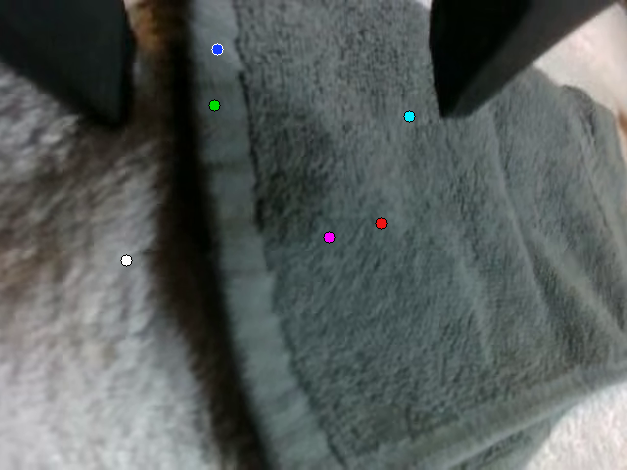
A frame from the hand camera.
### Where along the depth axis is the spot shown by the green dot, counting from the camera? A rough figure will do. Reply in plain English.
From the look of it, the spot shown by the green dot is 119mm from the camera.

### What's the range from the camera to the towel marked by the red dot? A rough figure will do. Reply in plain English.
The distance from the camera to the towel marked by the red dot is 135mm.

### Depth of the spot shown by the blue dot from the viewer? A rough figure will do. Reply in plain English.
The spot shown by the blue dot sits 125mm from the camera.

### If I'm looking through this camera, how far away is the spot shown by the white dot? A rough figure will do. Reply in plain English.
The spot shown by the white dot lies at roughly 103mm from the camera.

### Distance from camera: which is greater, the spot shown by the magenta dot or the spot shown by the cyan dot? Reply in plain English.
Of the two, the spot shown by the magenta dot and the spot shown by the cyan dot, the farther is the spot shown by the cyan dot.

